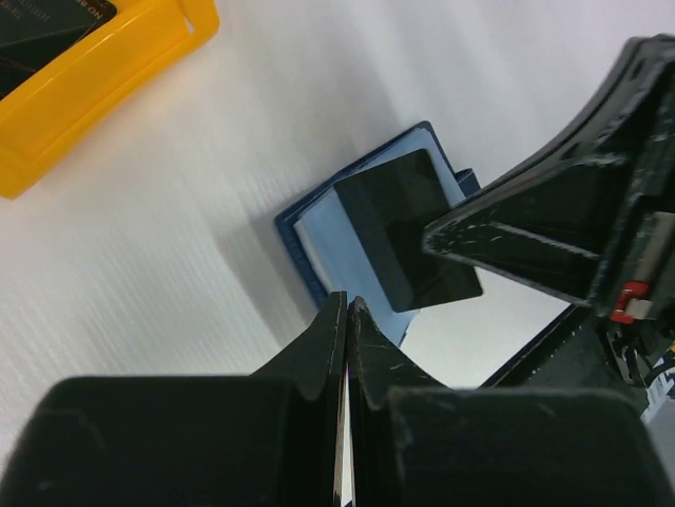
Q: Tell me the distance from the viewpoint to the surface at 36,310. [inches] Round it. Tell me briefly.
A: From the viewpoint of this photo, the surface at 36,310 is 7 inches away.
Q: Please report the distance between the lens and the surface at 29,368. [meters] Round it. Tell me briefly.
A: The range from the camera to the surface at 29,368 is 0.18 meters.
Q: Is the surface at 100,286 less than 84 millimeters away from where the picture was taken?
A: No
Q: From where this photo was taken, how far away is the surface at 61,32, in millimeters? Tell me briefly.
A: The estimated depth of the surface at 61,32 from the camera is 180 millimeters.
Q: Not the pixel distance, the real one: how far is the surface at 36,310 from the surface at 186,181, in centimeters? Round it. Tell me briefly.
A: The surface at 186,181 lies at a distance from the surface at 36,310 of about 9 centimeters.
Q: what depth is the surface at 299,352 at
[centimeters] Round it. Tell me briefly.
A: Looking through the camera, the surface at 299,352 is about 9 centimeters away.
